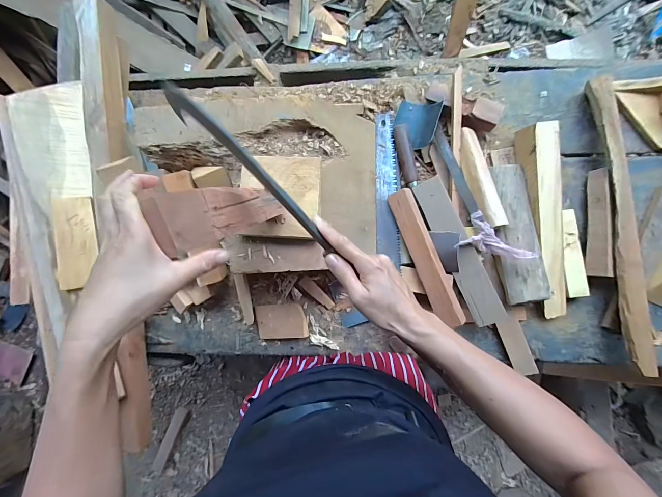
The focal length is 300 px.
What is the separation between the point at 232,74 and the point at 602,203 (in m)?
0.903

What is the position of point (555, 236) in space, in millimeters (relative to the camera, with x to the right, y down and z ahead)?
(455, -24, 607)

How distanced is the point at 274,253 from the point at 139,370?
404 millimetres

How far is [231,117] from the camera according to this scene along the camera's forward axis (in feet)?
1.813

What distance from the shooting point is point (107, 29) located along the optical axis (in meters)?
0.570

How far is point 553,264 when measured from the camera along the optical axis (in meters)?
0.615

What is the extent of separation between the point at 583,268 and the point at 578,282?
0.030 metres

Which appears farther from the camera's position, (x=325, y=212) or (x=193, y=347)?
(x=193, y=347)

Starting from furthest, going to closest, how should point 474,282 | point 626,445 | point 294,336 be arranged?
point 626,445, point 294,336, point 474,282

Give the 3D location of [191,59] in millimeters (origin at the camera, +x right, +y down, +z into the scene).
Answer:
(-511, -691, 1097)

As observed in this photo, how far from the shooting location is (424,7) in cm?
124.3

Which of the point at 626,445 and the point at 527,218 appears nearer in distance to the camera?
the point at 527,218

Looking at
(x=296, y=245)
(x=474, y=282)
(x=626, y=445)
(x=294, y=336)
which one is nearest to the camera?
(x=296, y=245)

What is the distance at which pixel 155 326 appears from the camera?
2.299 feet

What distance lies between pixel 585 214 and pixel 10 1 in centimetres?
161.0

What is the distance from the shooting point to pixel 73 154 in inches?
23.38

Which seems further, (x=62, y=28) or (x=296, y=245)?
(x=62, y=28)

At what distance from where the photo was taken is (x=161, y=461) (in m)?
1.324

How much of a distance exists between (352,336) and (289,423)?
404mm

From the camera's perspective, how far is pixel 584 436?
0.910ft

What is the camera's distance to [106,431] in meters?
0.237

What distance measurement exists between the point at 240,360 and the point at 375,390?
113.0cm

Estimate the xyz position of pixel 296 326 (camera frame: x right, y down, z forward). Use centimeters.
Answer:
(-7.7, 17.3, 66.6)
